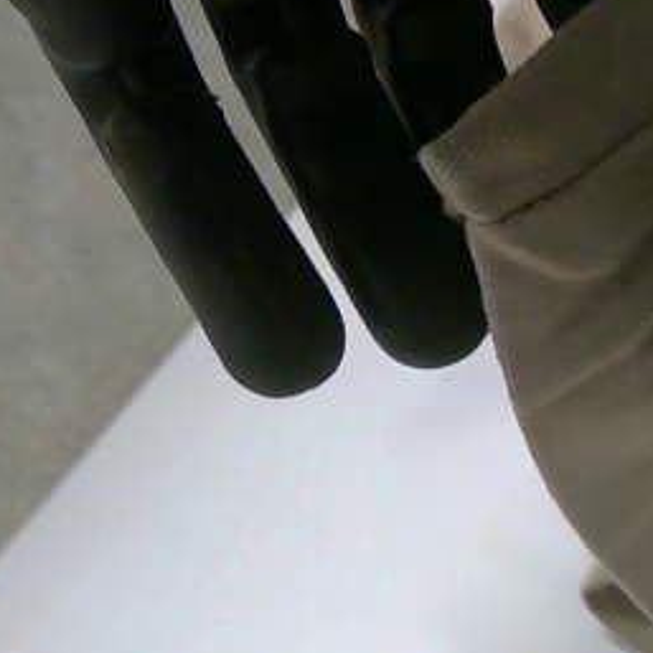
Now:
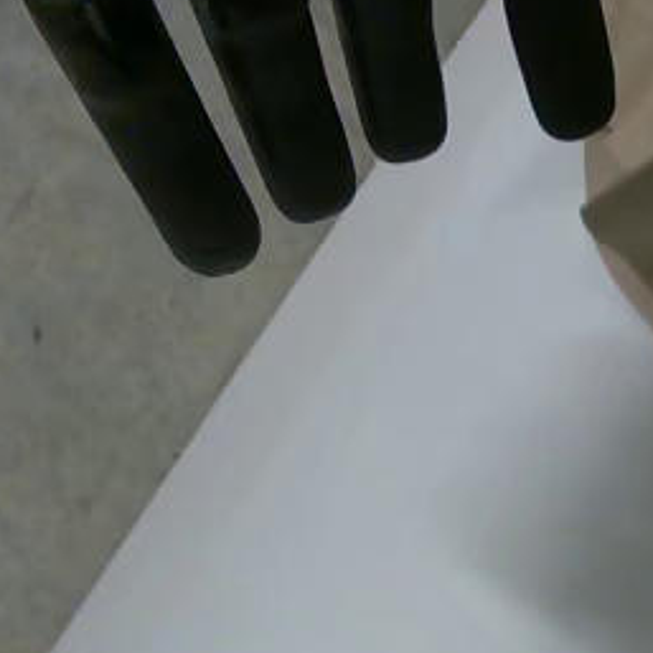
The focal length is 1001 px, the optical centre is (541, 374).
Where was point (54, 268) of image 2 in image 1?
[102, 204]
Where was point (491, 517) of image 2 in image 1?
[391, 420]
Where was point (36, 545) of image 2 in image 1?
[66, 399]
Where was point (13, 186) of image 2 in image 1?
[81, 143]
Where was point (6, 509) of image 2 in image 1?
[48, 371]
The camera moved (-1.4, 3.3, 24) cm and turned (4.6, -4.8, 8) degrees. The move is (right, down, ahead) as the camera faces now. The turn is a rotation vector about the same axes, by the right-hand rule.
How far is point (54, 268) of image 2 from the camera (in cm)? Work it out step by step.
Match in image 1: (102, 204)
Lens distortion: small
Corrected for the turn = (102, 204) rotated by (-4.6, 4.8, -8) degrees = (189, 344)
Disparity in x = 189 - 54 = 135 px
Pixels from centre = 189 - 541 = -352 px
Depth = (focal length * move right - pixels from centre * move ahead) / disparity = (1001 * (-1.4) - (-352) * 24) / 135 = (-1401.4 - (-8448)) / 135 = 7046.6 / 135 = 52.2 cm
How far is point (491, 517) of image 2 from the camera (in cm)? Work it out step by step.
Match in image 1: (391, 420)
Lens distortion: small
Corrected for the turn = (391, 420) rotated by (-4.6, 4.8, -8) degrees = (488, 515)
Disparity in x = 488 - 491 = -3 px, too small to triangulate
Depth by eye ≈ 31.1 cm
